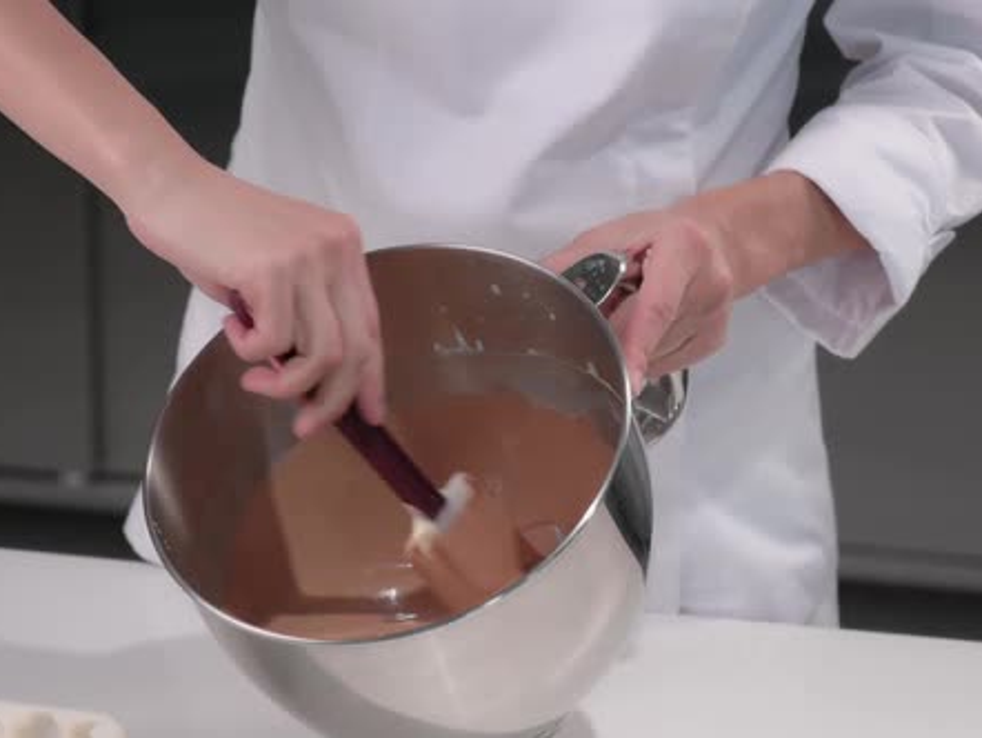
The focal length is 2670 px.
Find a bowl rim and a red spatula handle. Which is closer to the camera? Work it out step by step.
Bowl rim: at (456, 616), depth ≈ 112.4 cm
Red spatula handle: at (374, 445), depth ≈ 127.4 cm
Comparison: 112.4 < 127.4
Answer: bowl rim
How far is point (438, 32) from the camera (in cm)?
147.9
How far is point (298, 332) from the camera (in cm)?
120.7
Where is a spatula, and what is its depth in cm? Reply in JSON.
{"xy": [438, 514], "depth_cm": 129.9}
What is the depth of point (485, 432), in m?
1.348
